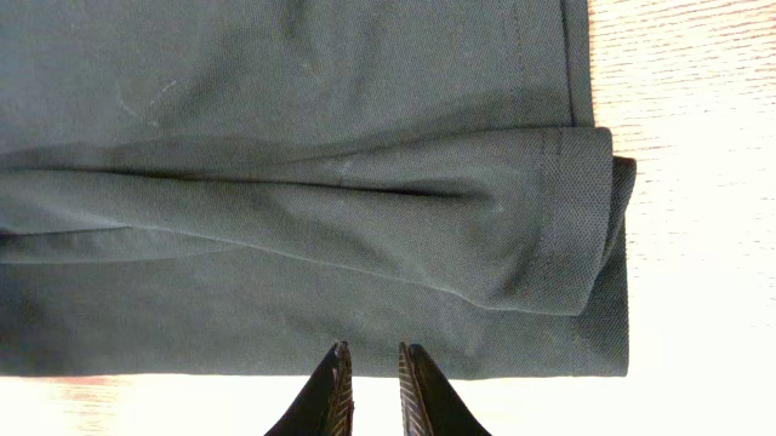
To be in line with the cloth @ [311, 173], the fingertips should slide 0.03m left.
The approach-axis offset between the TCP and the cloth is 0.09m.
